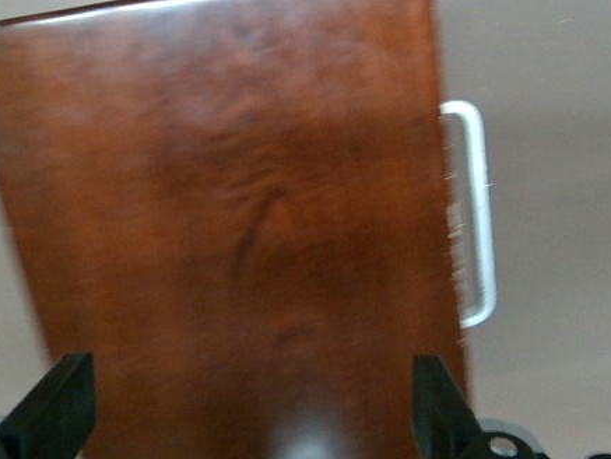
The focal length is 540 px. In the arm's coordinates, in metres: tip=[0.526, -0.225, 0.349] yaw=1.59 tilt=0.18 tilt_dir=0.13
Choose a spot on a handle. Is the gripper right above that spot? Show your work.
Handle: pixel (459, 111)
Going straight down, the gripper lands at: (264, 203)
Error right in the image ≈ 0.178 m
Error up in the image ≈ 0.013 m
Image right, in the arm's axes = (cos(yaw), sin(yaw)) = (cos(1.59), sin(1.59)) = (-0.019, 1.000)
Image up, in the arm's axes = (-sin(yaw), cos(yaw)) = (-1.000, -0.019)
Move = error right × image right + error up × image up = 0.178 × (-0.019, 1.000) + 0.013 × (-1.000, -0.019) = (-0.016, 0.178) m
New position = tip + move = (0.526, -0.225) + (-0.016, 0.178) = (0.510, -0.047) m
Distance to move = √((-0.016)² + 0.178²) = 0.179 m
Lined up (within 0.02 m)? 0.179 ≥ 0.02, so no
